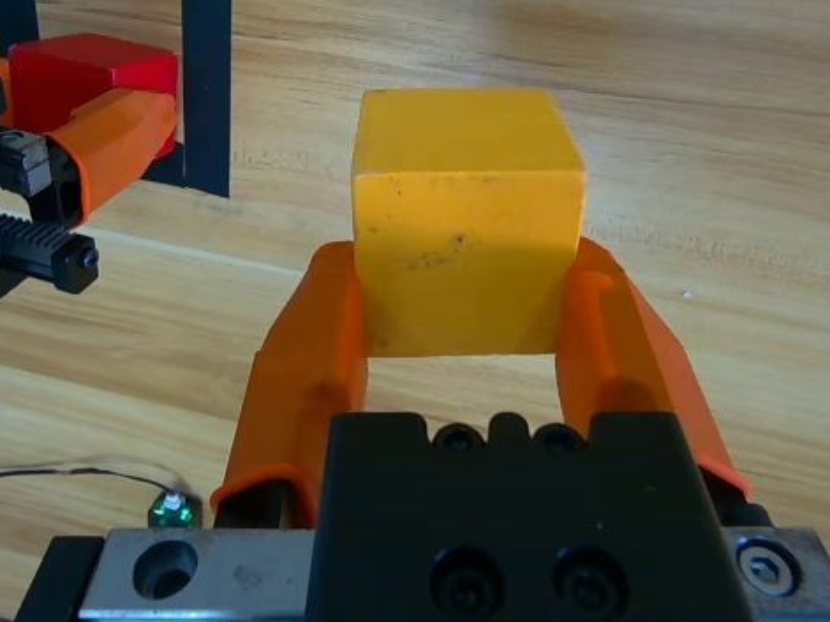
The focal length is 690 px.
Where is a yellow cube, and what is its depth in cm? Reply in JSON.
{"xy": [467, 175], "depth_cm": 11.8}
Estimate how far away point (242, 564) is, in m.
0.076
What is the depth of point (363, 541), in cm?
6.8
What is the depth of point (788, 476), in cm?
29.0
